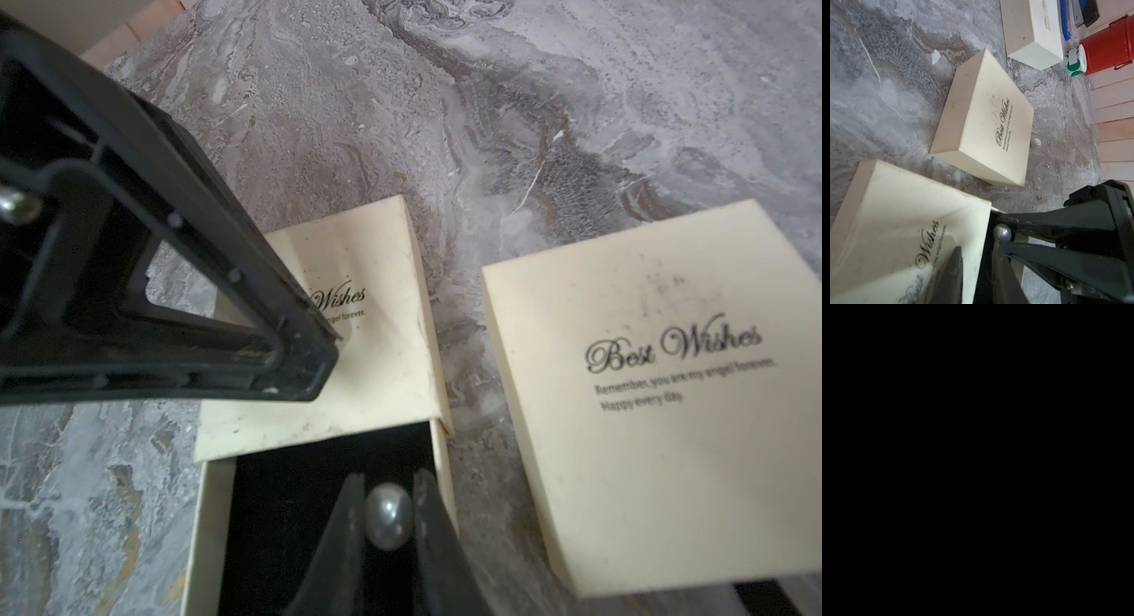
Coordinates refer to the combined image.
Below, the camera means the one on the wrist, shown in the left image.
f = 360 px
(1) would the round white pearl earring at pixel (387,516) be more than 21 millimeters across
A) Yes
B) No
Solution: B
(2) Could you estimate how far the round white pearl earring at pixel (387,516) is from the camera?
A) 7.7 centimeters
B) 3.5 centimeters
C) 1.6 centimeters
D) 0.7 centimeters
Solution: A
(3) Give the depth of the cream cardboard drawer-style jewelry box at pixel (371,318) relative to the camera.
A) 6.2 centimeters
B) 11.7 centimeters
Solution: B
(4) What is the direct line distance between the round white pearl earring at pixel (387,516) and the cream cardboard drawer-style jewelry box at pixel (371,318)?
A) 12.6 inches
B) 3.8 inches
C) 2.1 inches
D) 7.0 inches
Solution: C
